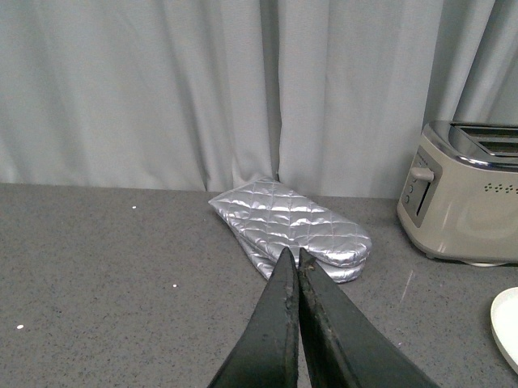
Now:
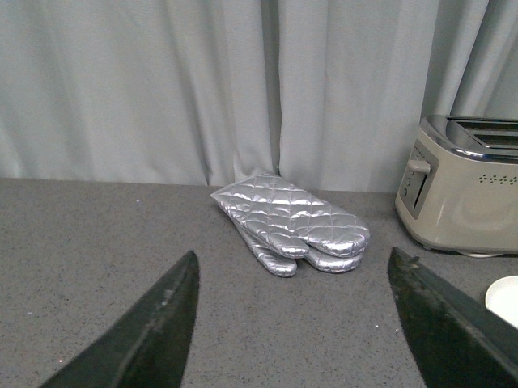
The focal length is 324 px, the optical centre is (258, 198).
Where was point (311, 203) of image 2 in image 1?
[311, 210]
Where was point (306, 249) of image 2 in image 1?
hidden
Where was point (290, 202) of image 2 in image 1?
[289, 209]
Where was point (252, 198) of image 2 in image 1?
[251, 205]
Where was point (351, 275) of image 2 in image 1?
[352, 285]
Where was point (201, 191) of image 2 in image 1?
[198, 197]
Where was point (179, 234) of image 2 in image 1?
[176, 241]
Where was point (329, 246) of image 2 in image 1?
[330, 255]
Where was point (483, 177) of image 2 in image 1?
[488, 186]
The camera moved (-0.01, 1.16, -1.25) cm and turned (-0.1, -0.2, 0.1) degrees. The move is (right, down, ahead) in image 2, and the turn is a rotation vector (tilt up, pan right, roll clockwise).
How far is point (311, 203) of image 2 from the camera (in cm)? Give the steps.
Same point in image 1: (311, 210)
Lens distortion: small
Without the rotation = (311, 210) rotated by (0.1, 0.2, -0.1) degrees = (312, 209)
Parallax in y = 209 - 203 = 6 px, too small to triangulate
Depth by eye ~ 58.0 cm
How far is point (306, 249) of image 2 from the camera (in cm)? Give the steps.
Same point in image 1: hidden, so can't triangulate
Depth by eye ~ 45.8 cm
